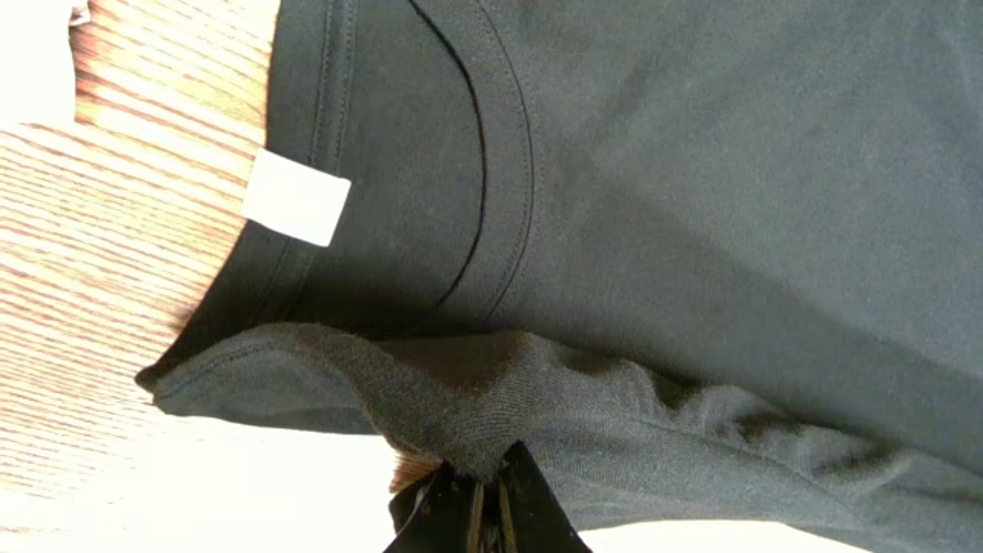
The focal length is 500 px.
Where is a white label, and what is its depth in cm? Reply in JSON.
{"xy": [295, 194], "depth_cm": 18.8}
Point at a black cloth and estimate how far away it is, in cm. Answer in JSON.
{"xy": [667, 178], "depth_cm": 22.3}
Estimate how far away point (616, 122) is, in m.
0.212
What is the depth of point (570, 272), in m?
0.221
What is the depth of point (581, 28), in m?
0.201
